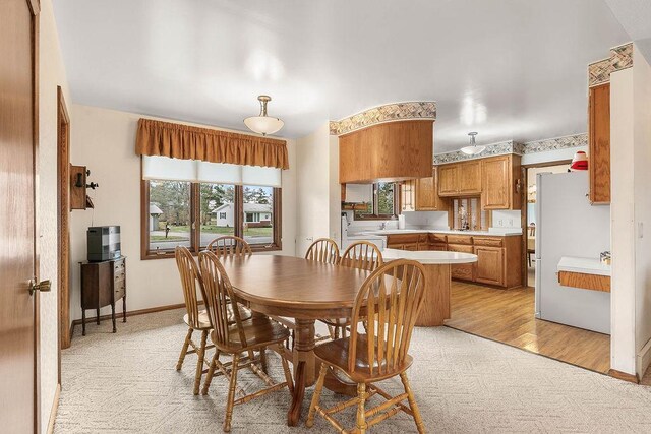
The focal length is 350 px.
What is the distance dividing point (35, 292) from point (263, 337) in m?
1.10

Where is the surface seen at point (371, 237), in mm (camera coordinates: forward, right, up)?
(4973, 661, -291)

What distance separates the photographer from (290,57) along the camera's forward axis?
2596mm

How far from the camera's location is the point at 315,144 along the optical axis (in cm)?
466

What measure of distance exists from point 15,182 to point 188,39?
1.68 metres

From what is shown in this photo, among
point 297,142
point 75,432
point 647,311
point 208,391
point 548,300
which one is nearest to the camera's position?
point 75,432

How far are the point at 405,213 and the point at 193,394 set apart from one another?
5.39 metres

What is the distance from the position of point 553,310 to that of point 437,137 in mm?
2728

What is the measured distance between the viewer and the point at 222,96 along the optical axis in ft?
11.1

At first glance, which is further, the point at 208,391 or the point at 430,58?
the point at 430,58

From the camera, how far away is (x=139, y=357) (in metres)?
2.78

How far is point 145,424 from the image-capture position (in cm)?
190

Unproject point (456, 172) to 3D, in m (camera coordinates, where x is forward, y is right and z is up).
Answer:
(6.08, 2.28, 0.78)

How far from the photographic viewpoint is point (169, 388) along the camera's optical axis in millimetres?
2277

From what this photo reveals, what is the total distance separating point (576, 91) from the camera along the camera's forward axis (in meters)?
3.28

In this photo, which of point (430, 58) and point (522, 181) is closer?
point (430, 58)

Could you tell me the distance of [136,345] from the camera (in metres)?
3.03

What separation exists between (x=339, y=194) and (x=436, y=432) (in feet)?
9.89

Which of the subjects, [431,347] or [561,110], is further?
[561,110]

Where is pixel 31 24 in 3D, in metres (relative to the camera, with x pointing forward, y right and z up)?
(1.32, -1.12, 0.73)

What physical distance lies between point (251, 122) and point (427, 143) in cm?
192

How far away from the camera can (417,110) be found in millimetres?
3674

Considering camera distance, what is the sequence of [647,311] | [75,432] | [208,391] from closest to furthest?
[75,432] → [208,391] → [647,311]
